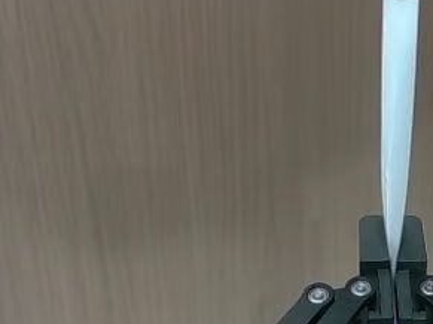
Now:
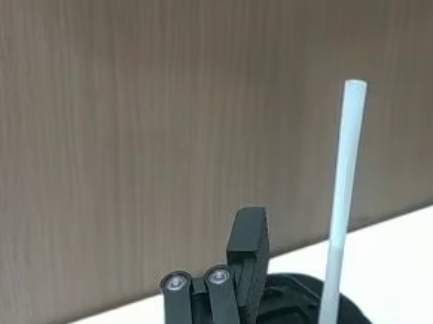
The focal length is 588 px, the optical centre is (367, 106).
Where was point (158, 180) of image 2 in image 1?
out of view
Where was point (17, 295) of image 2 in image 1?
out of view
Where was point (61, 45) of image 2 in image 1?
[45, 244]
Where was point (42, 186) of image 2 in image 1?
out of view
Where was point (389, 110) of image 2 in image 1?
hidden
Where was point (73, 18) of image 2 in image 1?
[55, 214]
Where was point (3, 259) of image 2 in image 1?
out of view
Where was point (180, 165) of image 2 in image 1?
out of view
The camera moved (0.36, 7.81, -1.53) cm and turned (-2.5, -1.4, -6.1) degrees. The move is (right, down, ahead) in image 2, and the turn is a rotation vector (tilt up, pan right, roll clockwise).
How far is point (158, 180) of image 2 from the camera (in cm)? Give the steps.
Same point in image 1: out of view, so can't triangulate
Depth by eye ≈ 40.6 cm
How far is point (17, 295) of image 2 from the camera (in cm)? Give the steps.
Same point in image 1: out of view, so can't triangulate
Depth by eye ≈ 36.6 cm
